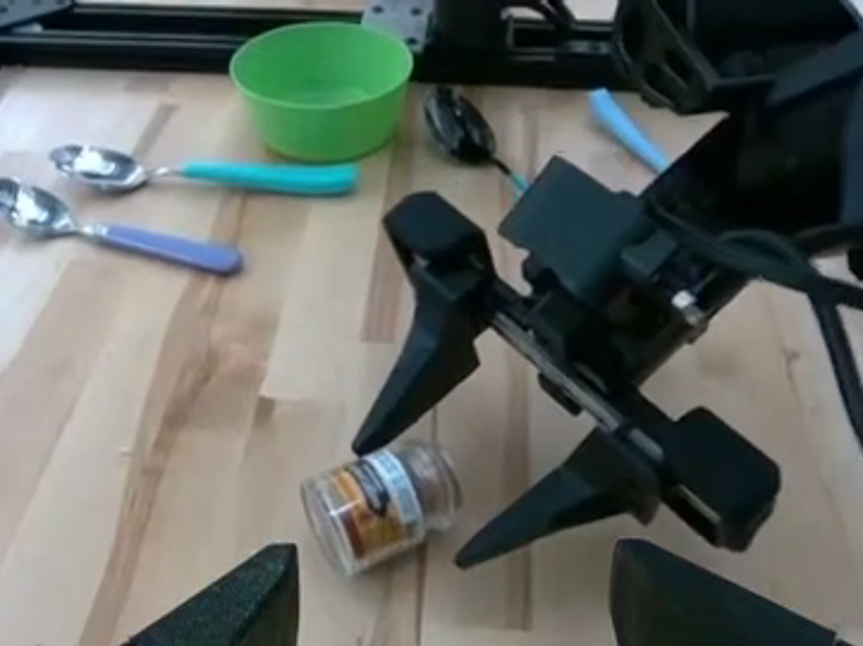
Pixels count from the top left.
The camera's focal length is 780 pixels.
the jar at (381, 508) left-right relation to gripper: Left
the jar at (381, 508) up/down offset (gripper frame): 70 millimeters down
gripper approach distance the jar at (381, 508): 172 millimeters
